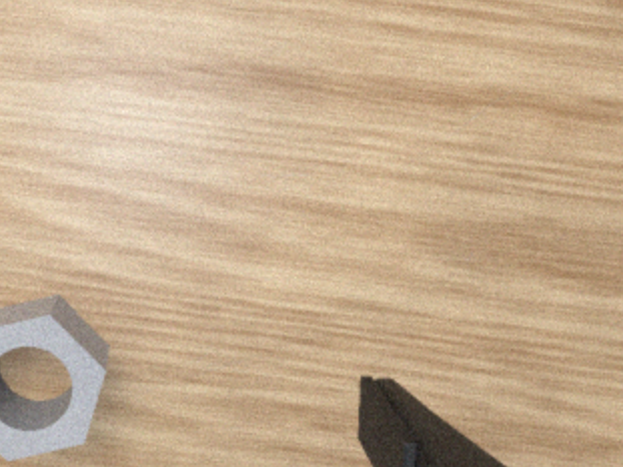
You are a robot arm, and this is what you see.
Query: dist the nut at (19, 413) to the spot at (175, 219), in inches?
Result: approx. 2.9 inches
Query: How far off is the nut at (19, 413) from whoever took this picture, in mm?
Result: approx. 224 millimeters
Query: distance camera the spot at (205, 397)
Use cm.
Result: approx. 24.5 centimeters
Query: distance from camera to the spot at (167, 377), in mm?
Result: approx. 242 millimeters
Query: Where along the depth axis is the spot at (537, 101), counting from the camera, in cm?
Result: approx. 24.6 centimeters
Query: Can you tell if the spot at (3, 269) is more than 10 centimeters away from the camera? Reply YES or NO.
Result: YES
